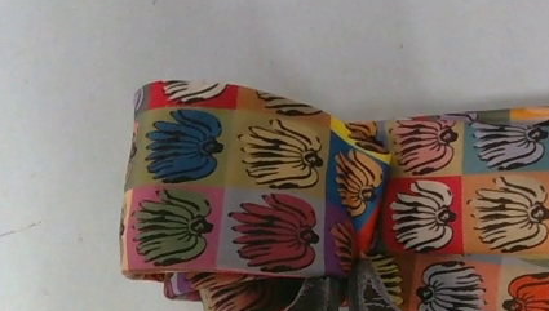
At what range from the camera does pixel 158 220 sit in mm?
122

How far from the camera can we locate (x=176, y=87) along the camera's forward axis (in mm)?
134

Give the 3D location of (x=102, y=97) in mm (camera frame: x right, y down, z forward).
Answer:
(-62, -21, 216)

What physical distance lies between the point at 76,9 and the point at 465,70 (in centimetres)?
15.5

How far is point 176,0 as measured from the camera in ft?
0.681

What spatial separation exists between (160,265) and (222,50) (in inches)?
3.69

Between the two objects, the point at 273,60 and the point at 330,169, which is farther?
the point at 273,60

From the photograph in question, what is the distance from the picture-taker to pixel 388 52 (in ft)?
0.536

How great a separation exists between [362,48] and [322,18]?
1.8 centimetres

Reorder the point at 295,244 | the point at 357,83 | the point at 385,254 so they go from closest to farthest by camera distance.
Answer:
the point at 295,244, the point at 385,254, the point at 357,83

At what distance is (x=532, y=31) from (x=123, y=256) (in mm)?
117

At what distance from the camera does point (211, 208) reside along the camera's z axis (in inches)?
4.78

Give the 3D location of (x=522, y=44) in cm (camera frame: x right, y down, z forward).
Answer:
(6.7, -3.0, 14.4)

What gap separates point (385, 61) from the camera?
16.3 cm

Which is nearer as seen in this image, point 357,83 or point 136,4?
point 357,83

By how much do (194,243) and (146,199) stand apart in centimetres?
1.4

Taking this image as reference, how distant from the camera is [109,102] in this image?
0.215 m

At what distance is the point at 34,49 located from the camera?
240 millimetres

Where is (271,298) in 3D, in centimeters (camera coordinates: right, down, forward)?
(0.0, 3.3, 12.8)

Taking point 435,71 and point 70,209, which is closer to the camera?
point 435,71

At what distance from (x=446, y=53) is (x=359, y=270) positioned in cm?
6.8

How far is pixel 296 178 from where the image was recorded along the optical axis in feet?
0.414

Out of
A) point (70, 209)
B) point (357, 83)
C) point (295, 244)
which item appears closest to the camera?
point (295, 244)
